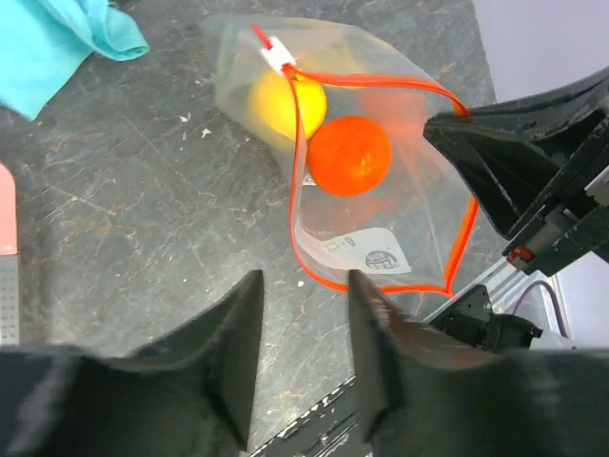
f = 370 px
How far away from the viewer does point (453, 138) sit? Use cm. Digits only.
20.1
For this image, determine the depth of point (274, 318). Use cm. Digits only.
43.3
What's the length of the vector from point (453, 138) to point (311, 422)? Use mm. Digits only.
398
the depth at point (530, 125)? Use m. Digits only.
0.150
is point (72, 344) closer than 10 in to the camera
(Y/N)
N.
